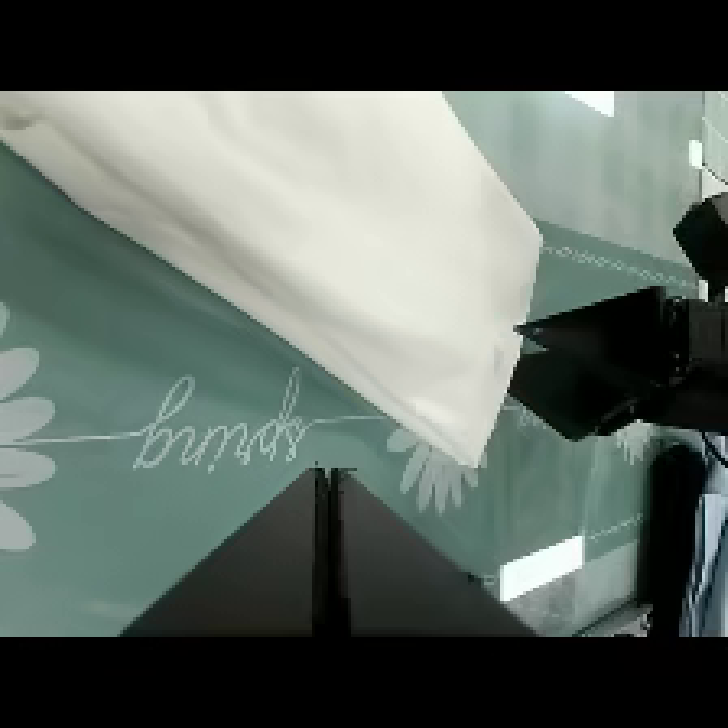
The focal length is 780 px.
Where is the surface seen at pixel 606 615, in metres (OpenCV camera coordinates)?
(0.226, 0.203, 0.661)

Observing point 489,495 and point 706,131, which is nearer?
point 489,495

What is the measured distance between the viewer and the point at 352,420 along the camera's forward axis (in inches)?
15.93

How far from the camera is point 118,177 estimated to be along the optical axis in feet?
0.977

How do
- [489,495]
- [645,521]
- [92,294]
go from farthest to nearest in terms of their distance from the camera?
[645,521] > [489,495] > [92,294]

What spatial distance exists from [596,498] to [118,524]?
1.499ft

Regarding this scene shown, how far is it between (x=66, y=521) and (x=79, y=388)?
0.049 metres

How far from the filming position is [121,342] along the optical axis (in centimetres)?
30.0

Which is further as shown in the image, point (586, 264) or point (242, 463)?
point (586, 264)

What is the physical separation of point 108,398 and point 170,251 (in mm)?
65

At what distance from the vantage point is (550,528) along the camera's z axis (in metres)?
0.583

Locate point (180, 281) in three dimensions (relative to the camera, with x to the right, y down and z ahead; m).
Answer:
(-0.065, -0.039, 0.321)

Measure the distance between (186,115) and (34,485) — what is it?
16.0cm

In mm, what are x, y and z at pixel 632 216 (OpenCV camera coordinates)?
(261, -143, 695)

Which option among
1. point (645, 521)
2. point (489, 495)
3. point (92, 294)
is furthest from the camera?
point (645, 521)

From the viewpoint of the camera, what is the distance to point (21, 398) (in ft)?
0.886

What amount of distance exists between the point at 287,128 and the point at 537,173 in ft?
0.841

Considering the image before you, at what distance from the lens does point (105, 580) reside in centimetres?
29.6

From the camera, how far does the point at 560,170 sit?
1.927ft

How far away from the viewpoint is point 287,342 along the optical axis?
36.8 centimetres

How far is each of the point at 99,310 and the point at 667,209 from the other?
64.2 cm

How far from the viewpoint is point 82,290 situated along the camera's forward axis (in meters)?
0.287

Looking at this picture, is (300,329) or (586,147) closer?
(300,329)
